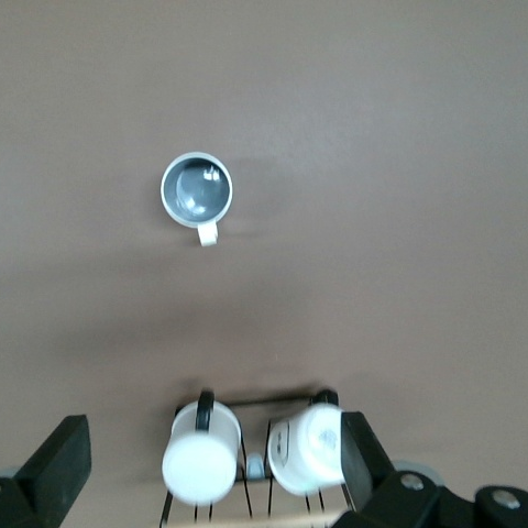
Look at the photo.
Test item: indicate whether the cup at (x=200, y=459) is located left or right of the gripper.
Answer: Left
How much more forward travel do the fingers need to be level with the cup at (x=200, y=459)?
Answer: 29.9 cm
